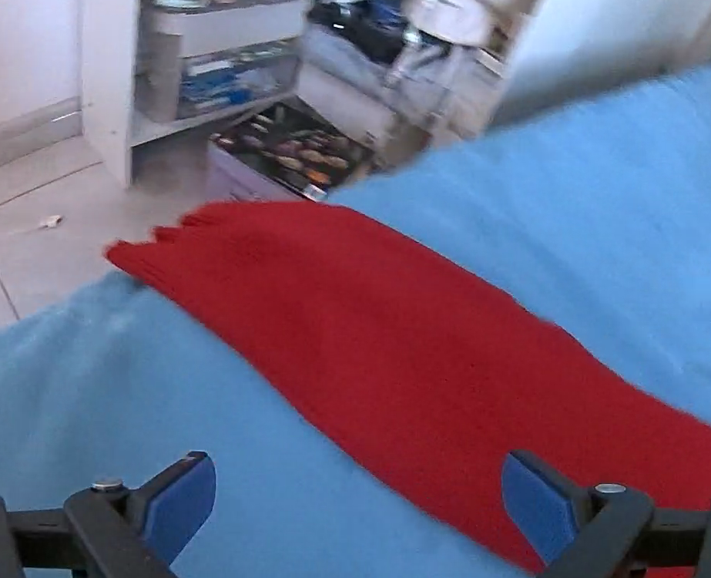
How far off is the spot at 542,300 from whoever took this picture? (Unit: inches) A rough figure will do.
about 12 inches
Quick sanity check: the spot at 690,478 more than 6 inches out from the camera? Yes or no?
yes
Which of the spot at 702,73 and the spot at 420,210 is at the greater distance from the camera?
the spot at 702,73
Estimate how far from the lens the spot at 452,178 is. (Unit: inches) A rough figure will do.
about 14 inches
